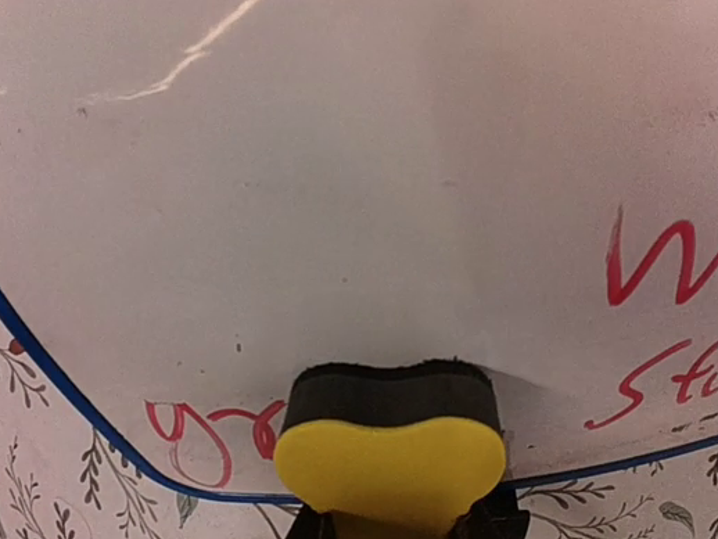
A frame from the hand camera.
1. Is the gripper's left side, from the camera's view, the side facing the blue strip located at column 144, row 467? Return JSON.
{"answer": "yes"}
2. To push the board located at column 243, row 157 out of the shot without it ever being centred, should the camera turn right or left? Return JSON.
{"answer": "right"}
